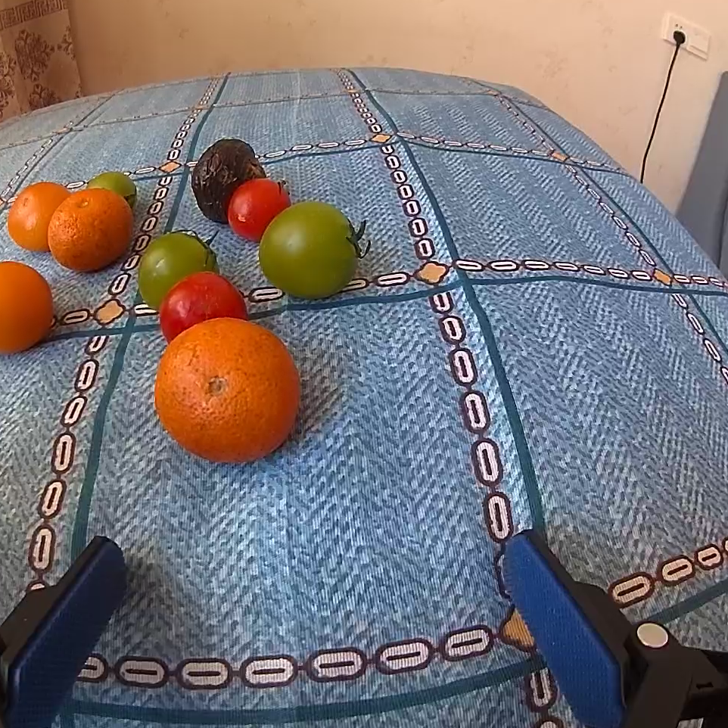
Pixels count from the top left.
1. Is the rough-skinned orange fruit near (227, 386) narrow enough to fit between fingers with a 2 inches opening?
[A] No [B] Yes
B
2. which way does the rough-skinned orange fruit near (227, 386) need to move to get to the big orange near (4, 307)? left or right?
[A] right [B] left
B
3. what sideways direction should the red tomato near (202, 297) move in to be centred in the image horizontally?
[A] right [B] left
A
